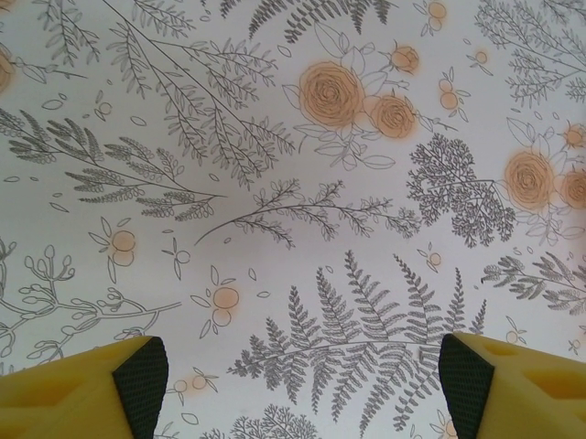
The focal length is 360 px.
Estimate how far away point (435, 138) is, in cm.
22.4
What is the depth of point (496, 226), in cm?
22.9
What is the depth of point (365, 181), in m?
0.210
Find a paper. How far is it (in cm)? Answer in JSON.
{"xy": [299, 189], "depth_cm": 20.0}
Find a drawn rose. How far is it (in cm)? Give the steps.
Location: (330, 93)
Endpoints: (300, 80), (360, 108)
Apparent size = √((360 − 300)² + (108 − 80)²) = 66 px
Real size ≈ 3.9 cm
Distance from the camera = focal length × real size / apparent size = 360 × 3.9 / 66 = 21.3 cm
